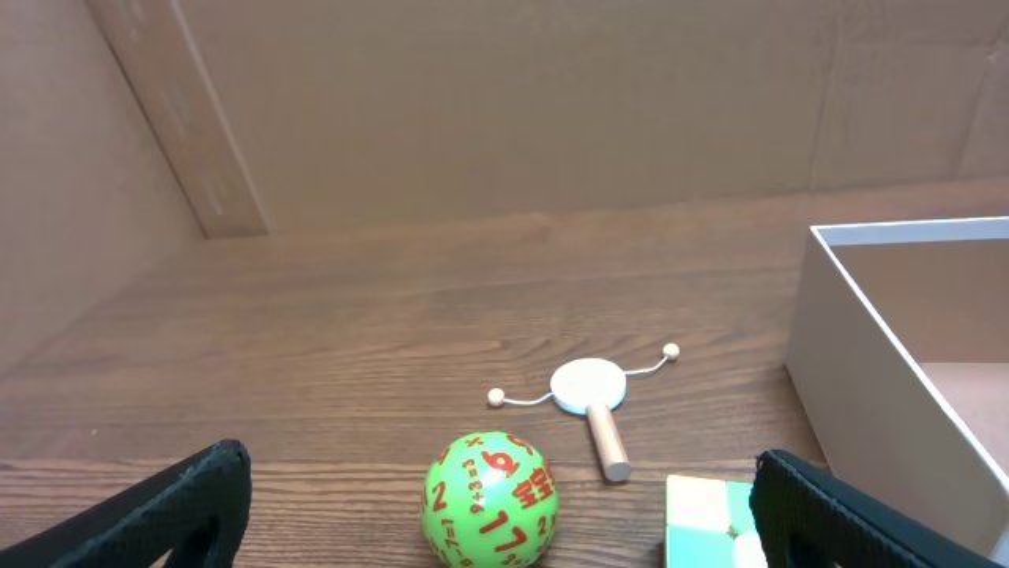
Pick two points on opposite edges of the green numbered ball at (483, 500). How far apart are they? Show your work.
Real size: about 6.2 cm
Opposite edges: (421, 500), (558, 500)
Size in the image = 558 - 421 = 137 px
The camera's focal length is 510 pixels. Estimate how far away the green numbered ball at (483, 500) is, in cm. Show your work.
Distance from the camera = focal length * real size / size in the image = 510 * 6.2 / 137 = 23.1 cm
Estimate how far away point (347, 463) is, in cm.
32.3
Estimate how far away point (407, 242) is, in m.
0.598
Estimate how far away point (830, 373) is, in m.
0.273
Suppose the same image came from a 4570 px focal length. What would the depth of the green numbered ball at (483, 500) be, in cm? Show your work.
Distance from the camera = focal length * real size / size in the image = 4570 * 6.2 / 137 = 206.8 cm
